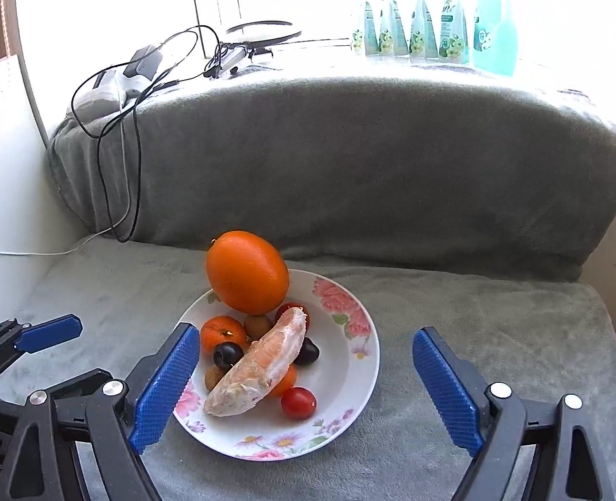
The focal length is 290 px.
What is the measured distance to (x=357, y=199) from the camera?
0.288 metres

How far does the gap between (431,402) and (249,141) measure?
283 mm

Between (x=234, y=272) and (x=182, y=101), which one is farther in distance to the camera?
(x=182, y=101)

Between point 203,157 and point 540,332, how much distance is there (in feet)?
1.290

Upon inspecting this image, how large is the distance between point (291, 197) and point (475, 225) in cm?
19.5

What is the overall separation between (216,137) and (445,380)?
28.4 centimetres

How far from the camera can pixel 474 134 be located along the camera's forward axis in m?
0.212

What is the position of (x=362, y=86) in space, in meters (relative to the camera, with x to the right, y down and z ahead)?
(0.046, -0.137, 0.217)

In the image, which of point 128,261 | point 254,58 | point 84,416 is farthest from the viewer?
point 254,58

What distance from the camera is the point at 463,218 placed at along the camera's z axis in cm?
26.6

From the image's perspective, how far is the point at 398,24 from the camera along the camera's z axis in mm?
440

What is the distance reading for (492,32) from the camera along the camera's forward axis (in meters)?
0.334

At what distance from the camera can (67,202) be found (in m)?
0.384

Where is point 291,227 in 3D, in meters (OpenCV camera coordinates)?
(-0.019, -0.026, 0.333)

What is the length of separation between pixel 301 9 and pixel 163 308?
38.93 inches

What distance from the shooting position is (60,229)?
397 mm

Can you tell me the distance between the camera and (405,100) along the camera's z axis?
21.3 cm

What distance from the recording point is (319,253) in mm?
345

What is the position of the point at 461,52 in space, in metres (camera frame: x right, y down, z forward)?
(0.304, -0.391, 0.425)

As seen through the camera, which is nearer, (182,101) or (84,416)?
(84,416)

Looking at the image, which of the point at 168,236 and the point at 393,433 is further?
the point at 168,236

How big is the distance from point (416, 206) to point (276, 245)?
0.171 metres

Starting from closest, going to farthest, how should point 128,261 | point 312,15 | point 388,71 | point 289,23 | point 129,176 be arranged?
point 388,71 < point 129,176 < point 128,261 < point 289,23 < point 312,15
